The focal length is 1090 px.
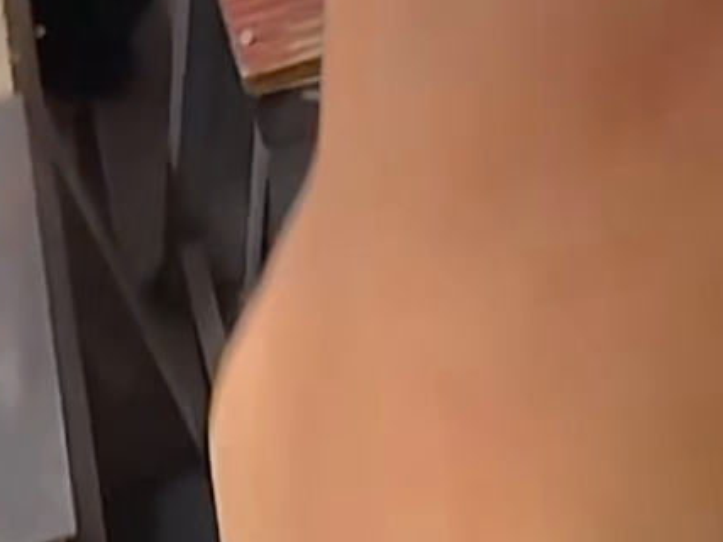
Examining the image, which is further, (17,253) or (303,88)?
(303,88)

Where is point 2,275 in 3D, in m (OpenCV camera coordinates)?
(-0.169, 0.002, 0.504)

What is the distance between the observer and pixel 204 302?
47.73 inches

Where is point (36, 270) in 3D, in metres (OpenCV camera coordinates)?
(-0.154, 0.000, 0.508)

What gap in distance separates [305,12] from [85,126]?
2.454 feet

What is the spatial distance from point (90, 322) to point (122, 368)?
0.056m

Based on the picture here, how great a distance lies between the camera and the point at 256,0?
64.2 centimetres

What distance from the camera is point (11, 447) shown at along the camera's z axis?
0.454 metres

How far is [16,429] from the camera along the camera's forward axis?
0.460m

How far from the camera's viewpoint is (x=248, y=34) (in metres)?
0.627

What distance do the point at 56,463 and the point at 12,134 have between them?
185mm

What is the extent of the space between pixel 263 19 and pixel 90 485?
302 millimetres

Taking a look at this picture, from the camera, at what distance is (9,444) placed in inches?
17.91

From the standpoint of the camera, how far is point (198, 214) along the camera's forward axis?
1118 mm

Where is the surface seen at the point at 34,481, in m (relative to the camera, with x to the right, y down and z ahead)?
(-0.137, 0.088, 0.445)

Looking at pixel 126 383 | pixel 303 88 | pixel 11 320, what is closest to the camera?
pixel 11 320

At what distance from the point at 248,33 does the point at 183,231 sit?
20.92 inches

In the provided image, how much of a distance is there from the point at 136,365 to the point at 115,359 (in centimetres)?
2.1

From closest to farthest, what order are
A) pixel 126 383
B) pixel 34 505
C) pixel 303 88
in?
pixel 34 505, pixel 303 88, pixel 126 383

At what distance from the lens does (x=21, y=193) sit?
1.730ft

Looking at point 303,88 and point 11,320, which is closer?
point 11,320

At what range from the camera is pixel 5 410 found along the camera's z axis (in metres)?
0.465
